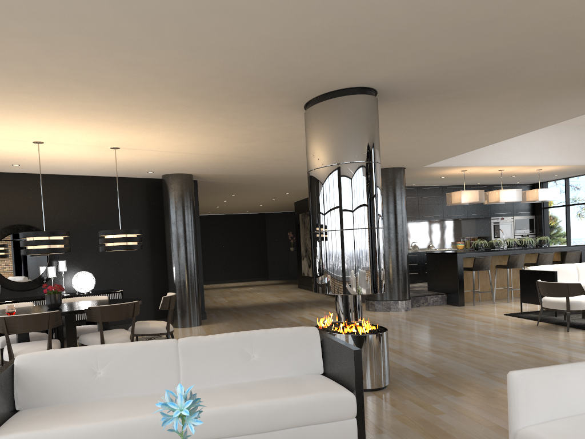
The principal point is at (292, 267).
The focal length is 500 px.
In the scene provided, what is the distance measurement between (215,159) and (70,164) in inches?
83.5

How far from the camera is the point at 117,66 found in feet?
12.0

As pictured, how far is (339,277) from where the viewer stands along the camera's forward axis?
182 inches

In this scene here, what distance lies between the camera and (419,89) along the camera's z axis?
463cm

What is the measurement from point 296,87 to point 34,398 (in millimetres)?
3143

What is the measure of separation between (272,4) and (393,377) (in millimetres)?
3566

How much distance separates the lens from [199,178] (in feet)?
31.7

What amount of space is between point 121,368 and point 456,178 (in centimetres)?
1038

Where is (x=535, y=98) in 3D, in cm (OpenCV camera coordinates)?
(247, -173, 513)

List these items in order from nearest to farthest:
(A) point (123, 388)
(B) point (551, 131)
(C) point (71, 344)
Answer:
(A) point (123, 388) < (C) point (71, 344) < (B) point (551, 131)

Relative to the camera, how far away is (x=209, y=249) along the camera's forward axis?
1985cm

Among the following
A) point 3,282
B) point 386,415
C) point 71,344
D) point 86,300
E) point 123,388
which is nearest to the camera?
point 123,388

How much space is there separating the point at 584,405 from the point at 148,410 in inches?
86.1

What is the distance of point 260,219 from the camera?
20.3 metres

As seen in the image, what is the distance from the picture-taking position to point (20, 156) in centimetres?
674

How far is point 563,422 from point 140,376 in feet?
7.68

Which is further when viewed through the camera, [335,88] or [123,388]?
[335,88]

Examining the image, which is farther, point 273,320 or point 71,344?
point 273,320

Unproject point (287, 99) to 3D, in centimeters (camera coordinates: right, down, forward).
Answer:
(-5, -158, 472)

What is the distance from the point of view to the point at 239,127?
18.8 feet

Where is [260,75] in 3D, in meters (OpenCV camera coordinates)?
(-0.26, -1.54, 4.03)

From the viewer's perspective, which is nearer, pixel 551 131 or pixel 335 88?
pixel 335 88

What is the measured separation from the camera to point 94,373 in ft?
10.2
